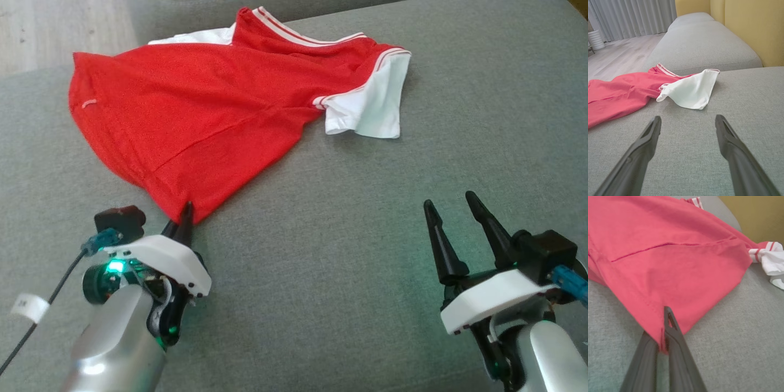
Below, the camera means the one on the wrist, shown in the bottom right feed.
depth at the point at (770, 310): 20.9 centimetres
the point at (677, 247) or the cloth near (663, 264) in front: the cloth near (663, 264)
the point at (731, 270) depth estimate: 19.1 centimetres
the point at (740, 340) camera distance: 14.2 centimetres
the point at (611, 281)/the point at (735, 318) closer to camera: the point at (611, 281)
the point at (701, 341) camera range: 11.7 centimetres
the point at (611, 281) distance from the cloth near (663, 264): 5.5 centimetres
